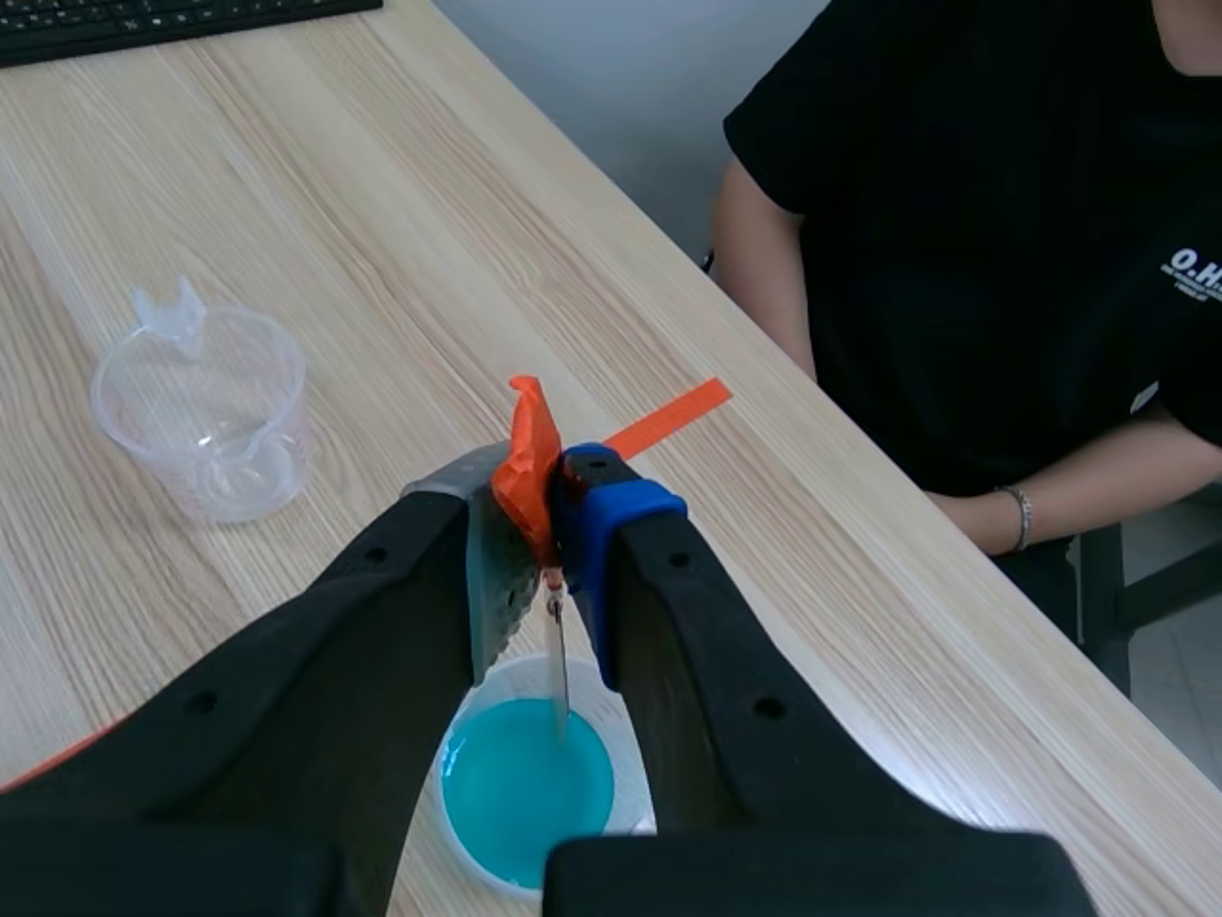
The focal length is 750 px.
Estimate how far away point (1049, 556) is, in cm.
73.4
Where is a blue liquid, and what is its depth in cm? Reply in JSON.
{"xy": [524, 791], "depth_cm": 35.6}
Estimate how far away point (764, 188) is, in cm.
68.3
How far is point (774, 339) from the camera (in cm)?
68.6
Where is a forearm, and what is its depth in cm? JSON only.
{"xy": [757, 247], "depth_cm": 70.0}
